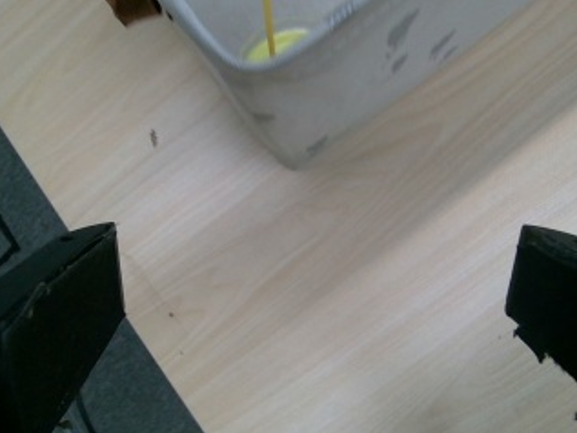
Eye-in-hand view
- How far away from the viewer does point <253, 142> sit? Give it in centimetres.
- About 32.9 centimetres.
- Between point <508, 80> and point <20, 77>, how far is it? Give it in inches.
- About 16.7 inches.
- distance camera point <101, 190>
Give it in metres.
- About 0.344 metres.
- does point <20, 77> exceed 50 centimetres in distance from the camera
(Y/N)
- N.
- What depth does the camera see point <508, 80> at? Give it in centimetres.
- About 30.7 centimetres.
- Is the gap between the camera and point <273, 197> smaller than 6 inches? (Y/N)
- N.
